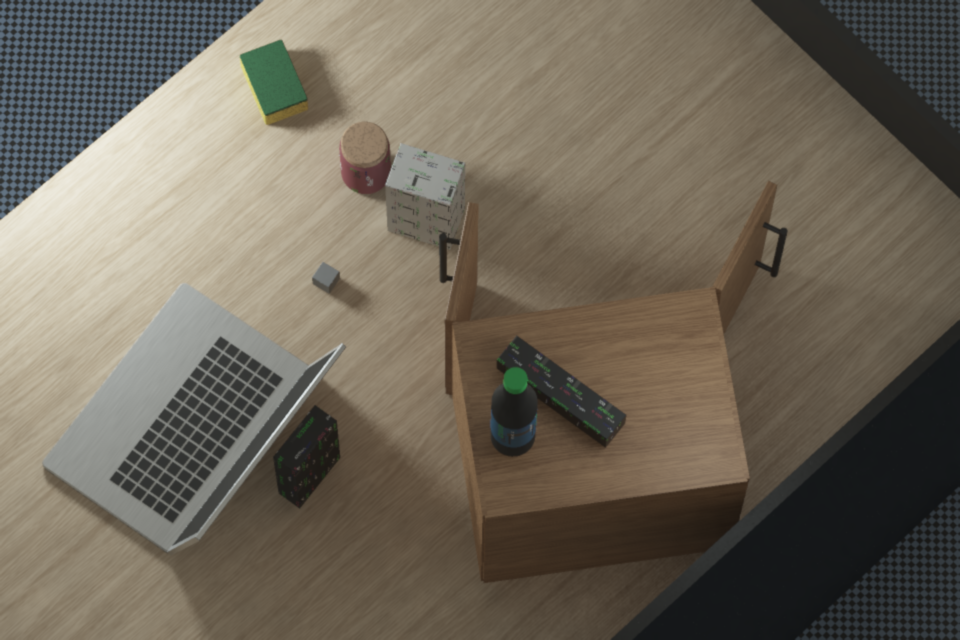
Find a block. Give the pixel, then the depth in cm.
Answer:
(326,277), 530.2 cm

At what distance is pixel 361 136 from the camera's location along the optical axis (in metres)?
5.286

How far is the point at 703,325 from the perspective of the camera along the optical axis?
4.978 metres

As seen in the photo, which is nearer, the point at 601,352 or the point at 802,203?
the point at 601,352

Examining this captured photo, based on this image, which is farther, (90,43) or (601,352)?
(90,43)

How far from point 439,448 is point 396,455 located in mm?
62

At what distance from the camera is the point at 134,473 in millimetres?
5216

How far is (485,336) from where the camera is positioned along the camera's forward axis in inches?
195.69

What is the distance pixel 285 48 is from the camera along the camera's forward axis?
5.411 m

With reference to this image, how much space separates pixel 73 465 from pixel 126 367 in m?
0.163

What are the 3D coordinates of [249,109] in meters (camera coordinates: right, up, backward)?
(-0.338, 0.309, -5.422)

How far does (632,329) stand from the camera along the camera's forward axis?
4.975 meters

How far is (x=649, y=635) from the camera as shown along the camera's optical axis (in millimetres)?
4955

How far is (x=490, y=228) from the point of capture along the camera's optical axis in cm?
536.0

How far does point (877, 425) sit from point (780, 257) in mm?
292

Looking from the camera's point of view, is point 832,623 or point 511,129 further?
point 832,623

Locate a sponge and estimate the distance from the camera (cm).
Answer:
(273, 82), 539.3 cm

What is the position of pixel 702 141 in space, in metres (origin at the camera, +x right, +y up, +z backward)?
(0.325, 0.261, -5.409)

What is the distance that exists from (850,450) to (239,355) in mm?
889
